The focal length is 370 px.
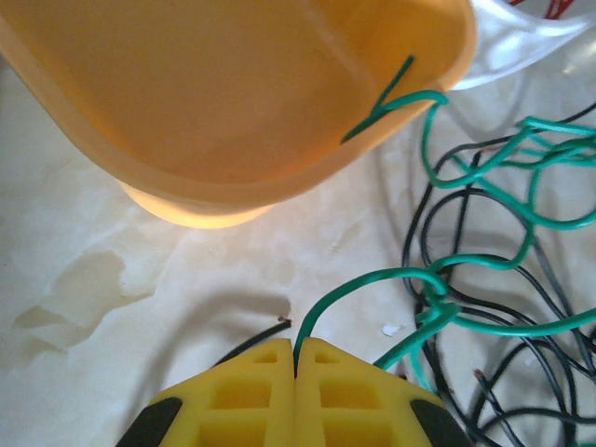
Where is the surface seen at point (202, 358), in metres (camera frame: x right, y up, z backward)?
(-0.034, -0.051, -0.141)

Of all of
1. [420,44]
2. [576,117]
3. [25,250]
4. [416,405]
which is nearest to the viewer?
[416,405]

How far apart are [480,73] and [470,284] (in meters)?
0.115

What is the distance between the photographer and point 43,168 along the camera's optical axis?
144 millimetres

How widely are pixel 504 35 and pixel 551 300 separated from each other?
14.0 cm

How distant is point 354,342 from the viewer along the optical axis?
0.160 metres

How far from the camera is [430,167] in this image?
0.655ft

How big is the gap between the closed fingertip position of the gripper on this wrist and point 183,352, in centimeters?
6.4

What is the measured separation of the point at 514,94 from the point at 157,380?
10.56 inches

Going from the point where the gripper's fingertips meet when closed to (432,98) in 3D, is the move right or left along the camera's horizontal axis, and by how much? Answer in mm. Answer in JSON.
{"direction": "right", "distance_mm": 47}

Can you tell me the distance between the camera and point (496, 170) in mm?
216

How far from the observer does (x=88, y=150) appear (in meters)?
0.087

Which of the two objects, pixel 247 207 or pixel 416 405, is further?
pixel 247 207

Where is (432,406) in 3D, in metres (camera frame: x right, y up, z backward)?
(0.024, -0.031, -0.062)

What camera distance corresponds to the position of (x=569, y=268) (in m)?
0.210

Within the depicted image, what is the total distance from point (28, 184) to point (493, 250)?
0.725 ft

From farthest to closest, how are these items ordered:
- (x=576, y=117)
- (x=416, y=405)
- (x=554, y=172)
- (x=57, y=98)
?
1. (x=576, y=117)
2. (x=554, y=172)
3. (x=57, y=98)
4. (x=416, y=405)

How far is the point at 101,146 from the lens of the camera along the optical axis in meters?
0.087

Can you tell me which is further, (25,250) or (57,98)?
(25,250)

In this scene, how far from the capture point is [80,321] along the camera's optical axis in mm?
133

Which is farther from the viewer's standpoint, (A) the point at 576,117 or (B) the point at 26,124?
(A) the point at 576,117

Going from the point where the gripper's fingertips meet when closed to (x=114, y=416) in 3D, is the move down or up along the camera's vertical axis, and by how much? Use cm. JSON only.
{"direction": "down", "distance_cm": 3.2}

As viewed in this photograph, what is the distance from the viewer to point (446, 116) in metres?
0.217

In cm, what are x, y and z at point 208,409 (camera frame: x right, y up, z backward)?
(-1.4, -3.1, -6.2)

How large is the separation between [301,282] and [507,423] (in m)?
0.117

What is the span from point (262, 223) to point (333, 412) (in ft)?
0.362

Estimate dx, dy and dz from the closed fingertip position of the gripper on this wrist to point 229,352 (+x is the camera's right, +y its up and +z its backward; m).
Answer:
(-0.025, -0.015, -0.051)
